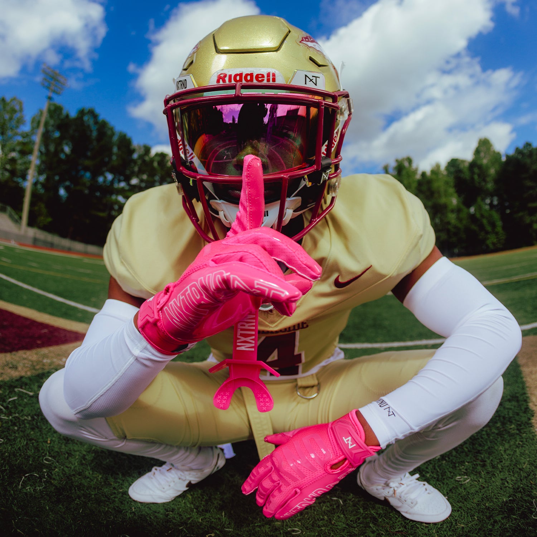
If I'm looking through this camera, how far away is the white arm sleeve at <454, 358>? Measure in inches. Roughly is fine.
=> About 28 in.
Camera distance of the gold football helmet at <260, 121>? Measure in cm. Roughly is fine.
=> It's about 72 cm away.
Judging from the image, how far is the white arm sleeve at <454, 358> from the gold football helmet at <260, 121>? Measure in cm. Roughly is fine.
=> Roughly 41 cm in a straight line.
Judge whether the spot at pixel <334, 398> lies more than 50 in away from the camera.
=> no
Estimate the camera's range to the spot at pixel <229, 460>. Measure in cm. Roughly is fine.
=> Maybe 94 cm.
